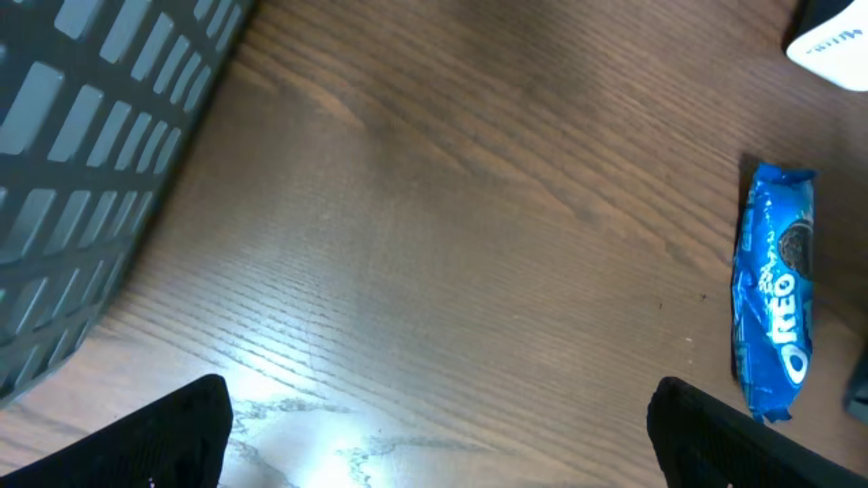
**Question:** Given the gripper's current pointing direction, how far ahead of the fingertips is the blue Oreo pack?
**Answer:** 213 mm.

**Question:** Relative to my fingertips, how far to the side is the blue Oreo pack?
**Answer:** Right by 256 mm.

